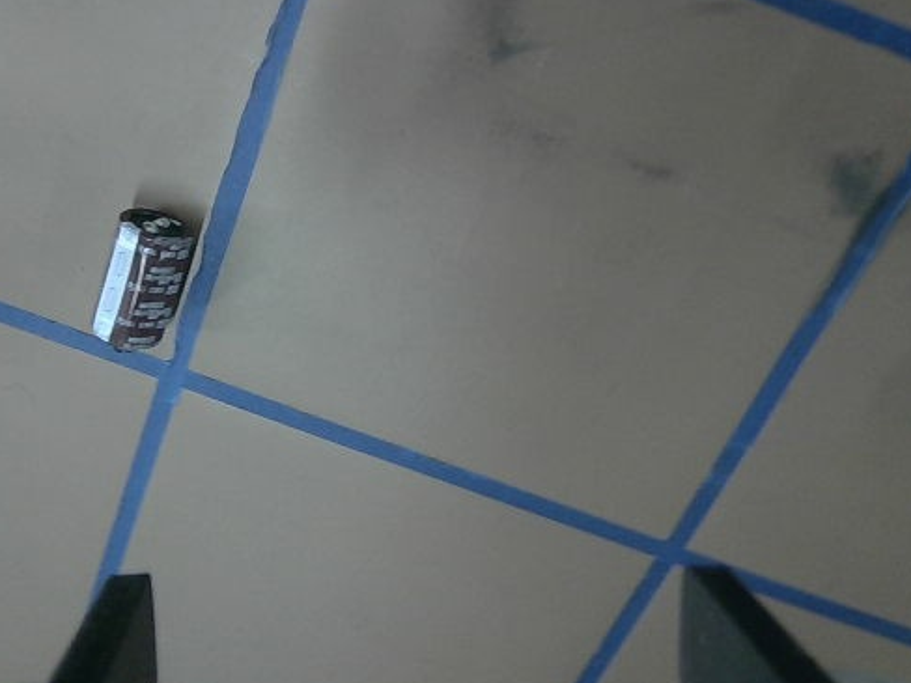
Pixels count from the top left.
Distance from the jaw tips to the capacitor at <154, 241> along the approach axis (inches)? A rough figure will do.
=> 7 in.
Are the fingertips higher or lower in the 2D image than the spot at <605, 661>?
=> Higher.
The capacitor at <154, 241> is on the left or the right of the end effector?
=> Left.
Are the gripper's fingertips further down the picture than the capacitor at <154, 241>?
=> Yes.
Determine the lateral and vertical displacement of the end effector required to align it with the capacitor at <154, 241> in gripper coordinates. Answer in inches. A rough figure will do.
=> Left: 3 in / up: 2 in.
